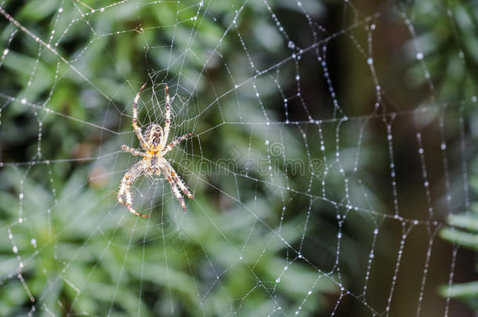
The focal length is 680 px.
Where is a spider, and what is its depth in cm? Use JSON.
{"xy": [152, 158], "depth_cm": 16.8}
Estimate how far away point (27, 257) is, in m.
0.143
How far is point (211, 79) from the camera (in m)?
0.152
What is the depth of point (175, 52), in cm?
14.3
